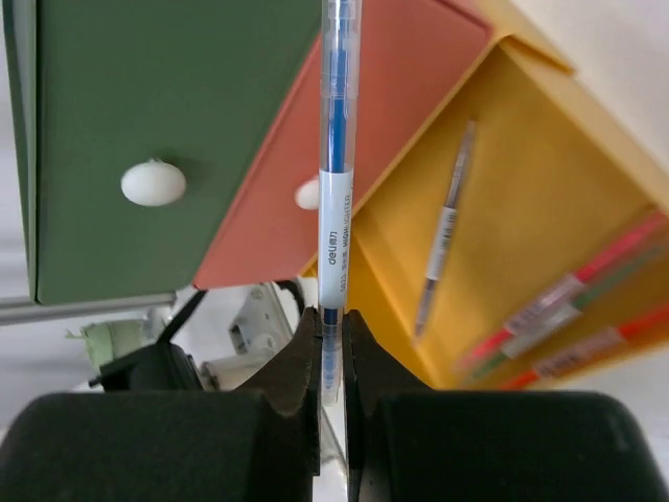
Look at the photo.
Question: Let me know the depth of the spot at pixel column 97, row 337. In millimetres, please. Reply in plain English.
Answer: From the viewpoint of this photo, the spot at pixel column 97, row 337 is 680 mm away.

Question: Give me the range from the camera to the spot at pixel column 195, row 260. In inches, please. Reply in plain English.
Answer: The camera sees the spot at pixel column 195, row 260 at a depth of 8.2 in.

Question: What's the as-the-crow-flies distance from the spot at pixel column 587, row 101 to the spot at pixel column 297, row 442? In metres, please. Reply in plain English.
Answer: The spot at pixel column 297, row 442 lies at a distance from the spot at pixel column 587, row 101 of about 0.194 m.

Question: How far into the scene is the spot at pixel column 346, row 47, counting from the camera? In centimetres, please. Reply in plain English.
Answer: The distance from the camera to the spot at pixel column 346, row 47 is 10.1 cm.

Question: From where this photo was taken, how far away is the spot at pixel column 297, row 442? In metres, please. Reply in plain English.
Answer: Seen from the camera, the spot at pixel column 297, row 442 lies at a depth of 0.065 m.

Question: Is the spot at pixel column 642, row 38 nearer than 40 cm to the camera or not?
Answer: yes

